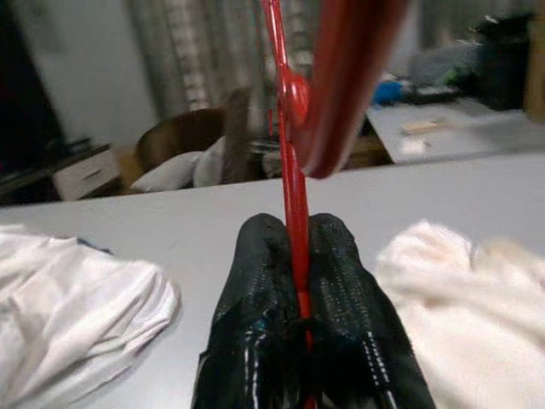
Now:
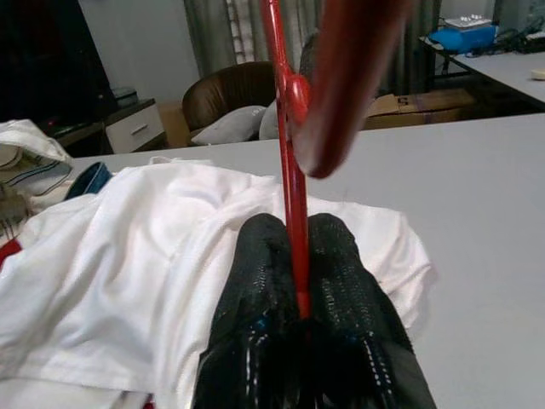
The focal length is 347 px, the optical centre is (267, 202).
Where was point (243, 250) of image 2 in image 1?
on the gripper
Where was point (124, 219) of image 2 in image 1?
out of view
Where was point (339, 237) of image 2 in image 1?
on the gripper
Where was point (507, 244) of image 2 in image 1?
hidden
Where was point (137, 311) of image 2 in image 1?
out of view
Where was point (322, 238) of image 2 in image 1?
on the gripper
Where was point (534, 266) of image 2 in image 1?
hidden
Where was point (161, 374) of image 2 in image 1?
out of view
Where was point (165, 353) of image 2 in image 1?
out of view
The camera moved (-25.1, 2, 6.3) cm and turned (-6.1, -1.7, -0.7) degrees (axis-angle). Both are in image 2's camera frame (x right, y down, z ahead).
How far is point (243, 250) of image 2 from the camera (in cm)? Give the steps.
In image 1: it moves with the camera, so can't triangulate
Depth ≈ 7.4 cm
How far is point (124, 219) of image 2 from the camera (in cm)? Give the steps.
In image 1: out of view, so can't triangulate
Depth ≈ 26.9 cm
